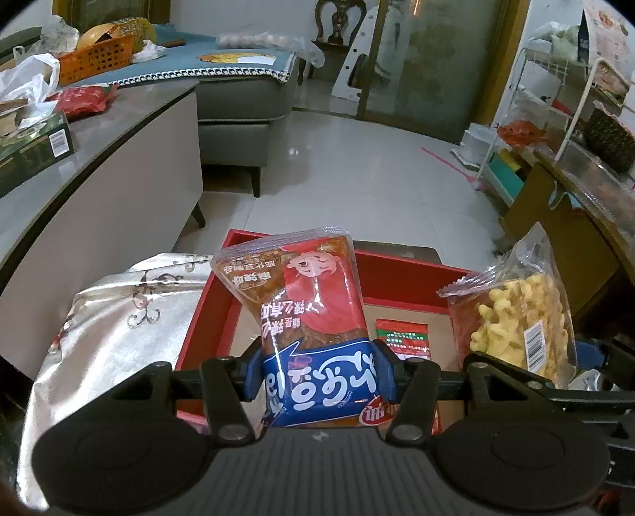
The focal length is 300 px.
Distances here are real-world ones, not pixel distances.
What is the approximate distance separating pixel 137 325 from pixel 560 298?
36.3cm

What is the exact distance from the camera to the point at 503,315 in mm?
125

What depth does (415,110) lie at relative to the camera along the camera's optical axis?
59.65 inches

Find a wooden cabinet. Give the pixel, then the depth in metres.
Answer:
(556, 222), 0.560 metres

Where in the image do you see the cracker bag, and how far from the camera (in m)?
(516, 314), 0.122 m

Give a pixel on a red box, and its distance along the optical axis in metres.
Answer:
(397, 274), 0.305 metres

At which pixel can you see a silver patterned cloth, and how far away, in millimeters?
[119, 318], 259 millimeters

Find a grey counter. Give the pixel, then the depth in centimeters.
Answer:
(79, 167), 23.6 centimeters

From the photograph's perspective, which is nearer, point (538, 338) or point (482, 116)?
point (538, 338)

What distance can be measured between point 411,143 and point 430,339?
1.416 metres

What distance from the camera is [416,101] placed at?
1.479m

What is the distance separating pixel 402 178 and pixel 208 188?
75.2cm

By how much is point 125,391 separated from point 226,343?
20.5 cm

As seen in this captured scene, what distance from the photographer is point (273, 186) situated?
0.947m

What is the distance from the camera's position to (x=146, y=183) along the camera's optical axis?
405mm

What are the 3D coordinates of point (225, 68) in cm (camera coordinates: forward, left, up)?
(55.2, 22.4, 49.2)

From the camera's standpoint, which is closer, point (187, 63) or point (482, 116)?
point (187, 63)

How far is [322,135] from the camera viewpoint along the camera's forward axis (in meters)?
1.303

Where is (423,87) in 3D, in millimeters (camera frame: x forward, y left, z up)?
(1414, -612, 1106)

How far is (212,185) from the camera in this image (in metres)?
0.888

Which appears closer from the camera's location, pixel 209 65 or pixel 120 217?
pixel 120 217

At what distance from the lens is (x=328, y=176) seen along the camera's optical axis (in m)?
1.045
